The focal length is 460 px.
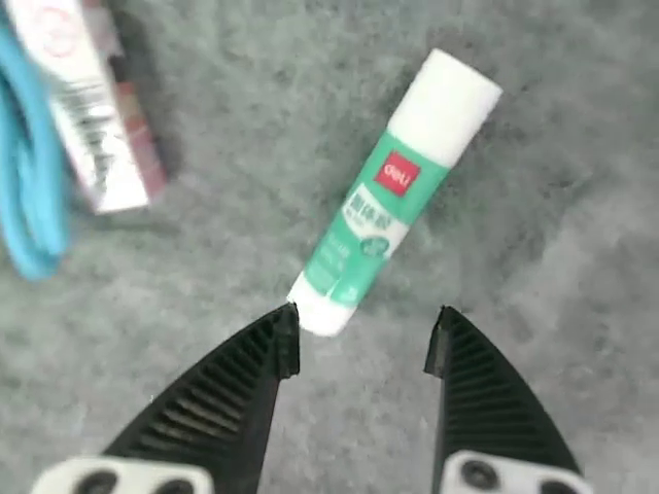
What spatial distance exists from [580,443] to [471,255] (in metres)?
0.095

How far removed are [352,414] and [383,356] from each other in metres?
0.029

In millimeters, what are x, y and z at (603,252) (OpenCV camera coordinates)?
(79, 2, 140)

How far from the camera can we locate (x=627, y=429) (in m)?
0.174

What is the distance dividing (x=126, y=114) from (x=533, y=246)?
0.389 ft

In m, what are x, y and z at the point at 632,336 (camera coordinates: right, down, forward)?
(0.097, 0.029, 0.154)

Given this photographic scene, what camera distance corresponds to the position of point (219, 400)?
0.094 meters

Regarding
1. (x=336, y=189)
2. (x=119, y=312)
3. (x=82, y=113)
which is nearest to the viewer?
(x=82, y=113)

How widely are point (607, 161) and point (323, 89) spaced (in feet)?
0.262

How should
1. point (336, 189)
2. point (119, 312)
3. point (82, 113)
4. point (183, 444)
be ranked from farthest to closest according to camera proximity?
point (119, 312) → point (336, 189) → point (82, 113) → point (183, 444)

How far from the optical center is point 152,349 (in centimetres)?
16.2

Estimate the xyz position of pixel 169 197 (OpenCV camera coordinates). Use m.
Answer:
(-0.050, -0.015, 0.137)

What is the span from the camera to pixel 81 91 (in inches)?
4.31

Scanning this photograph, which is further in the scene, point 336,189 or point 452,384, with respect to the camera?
point 336,189

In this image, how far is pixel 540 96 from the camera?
0.122 m

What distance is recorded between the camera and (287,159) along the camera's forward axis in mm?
131

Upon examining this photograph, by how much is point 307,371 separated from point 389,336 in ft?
0.107

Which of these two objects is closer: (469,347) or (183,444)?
(183,444)

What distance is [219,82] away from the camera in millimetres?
122

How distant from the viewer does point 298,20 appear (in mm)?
116

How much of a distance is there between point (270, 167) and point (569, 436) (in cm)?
14.8

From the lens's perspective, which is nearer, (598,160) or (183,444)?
(183,444)

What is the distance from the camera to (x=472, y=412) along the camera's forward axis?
3.58 inches
